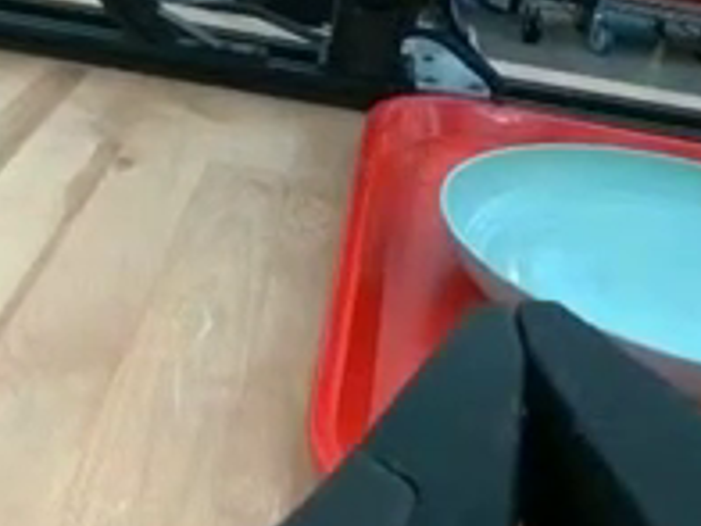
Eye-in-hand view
Operator: Distance between pixel (595, 245) and pixel (506, 134) please
Measure in centimeters.
Robot: 15.2 centimetres.
Operator: Distance between pixel (323, 263) and pixel (116, 159) please
Measure in centimeters.
Robot: 13.8 centimetres.
Operator: Distance between pixel (26, 66) and pixel (656, 173) please
Measure in centimeters.
Robot: 38.1 centimetres.
Operator: which of pixel (506, 134) and pixel (656, 173) does the camera see from farther away
Robot: Pixel (506, 134).
Operator: From the camera, how far is pixel (323, 263)? Measure in centimeters.
Robot: 53.1 centimetres.
Operator: Which has the lower depth value, pixel (277, 8) or pixel (595, 245)?
Robot: Pixel (595, 245).
Operator: I'm trying to tell which is farther from the camera, pixel (26, 66) or pixel (116, 159).
Robot: Pixel (26, 66).
